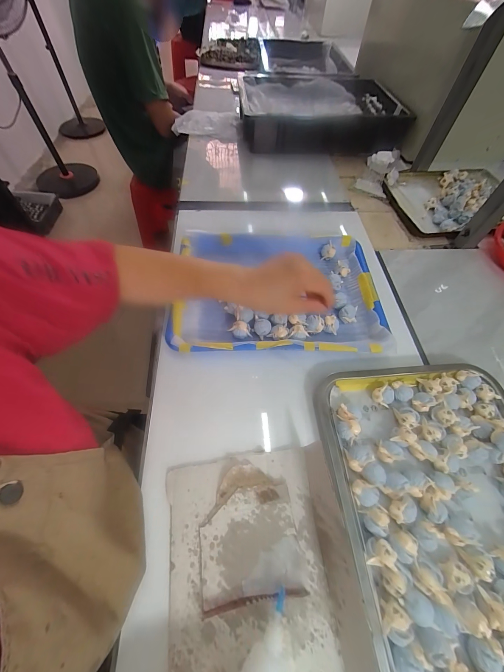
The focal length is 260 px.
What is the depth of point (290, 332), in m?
0.43
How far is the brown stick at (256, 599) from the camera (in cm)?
24.8
